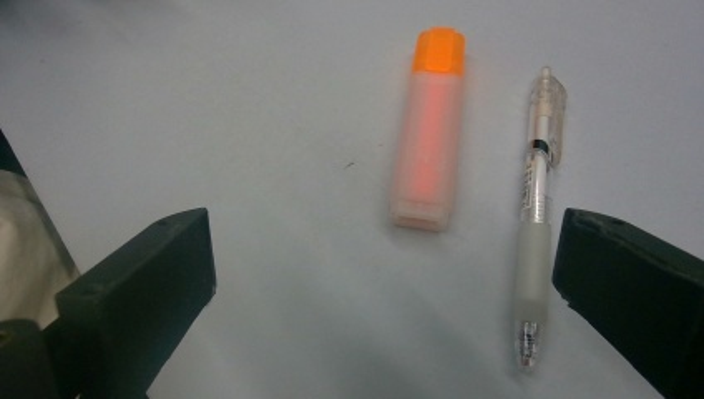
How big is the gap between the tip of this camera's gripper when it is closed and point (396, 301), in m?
0.042

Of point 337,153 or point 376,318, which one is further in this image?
point 337,153

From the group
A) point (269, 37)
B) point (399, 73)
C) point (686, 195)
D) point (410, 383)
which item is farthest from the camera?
point (269, 37)

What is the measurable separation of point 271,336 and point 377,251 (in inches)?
2.05

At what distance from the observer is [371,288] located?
5.53 inches

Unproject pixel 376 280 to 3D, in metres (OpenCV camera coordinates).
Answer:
(0.010, 0.032, 0.142)

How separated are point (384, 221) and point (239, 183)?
7.1 cm

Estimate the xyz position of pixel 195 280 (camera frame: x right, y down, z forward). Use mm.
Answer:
(-35, 18, 81)

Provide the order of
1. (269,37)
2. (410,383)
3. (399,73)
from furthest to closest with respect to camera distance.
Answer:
(269,37), (399,73), (410,383)

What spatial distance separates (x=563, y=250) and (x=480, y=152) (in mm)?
87

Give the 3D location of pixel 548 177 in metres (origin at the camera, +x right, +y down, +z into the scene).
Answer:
(0.085, -0.009, 0.155)

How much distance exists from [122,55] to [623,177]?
28.8cm

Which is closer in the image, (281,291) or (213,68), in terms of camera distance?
(281,291)

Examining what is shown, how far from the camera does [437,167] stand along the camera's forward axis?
150 millimetres

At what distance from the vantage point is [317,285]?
0.468ft

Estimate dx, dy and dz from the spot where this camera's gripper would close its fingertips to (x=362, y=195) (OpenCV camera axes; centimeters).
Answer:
(-0.4, -0.8, 5.0)

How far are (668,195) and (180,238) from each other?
0.185 meters

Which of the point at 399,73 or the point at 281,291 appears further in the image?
the point at 399,73

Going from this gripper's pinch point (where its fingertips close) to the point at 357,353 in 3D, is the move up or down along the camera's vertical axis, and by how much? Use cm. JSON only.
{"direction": "down", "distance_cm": 4.9}

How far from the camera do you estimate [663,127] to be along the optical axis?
0.553 feet

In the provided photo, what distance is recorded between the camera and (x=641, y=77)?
18.5cm

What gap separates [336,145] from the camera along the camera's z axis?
0.178m

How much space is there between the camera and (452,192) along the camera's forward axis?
15.3cm

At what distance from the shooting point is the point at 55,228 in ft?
0.542

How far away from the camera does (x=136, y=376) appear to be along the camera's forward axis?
0.063 m

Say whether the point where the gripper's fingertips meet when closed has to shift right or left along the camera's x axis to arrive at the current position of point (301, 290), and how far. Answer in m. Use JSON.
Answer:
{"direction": "left", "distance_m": 0.028}

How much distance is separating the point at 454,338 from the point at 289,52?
0.181 m
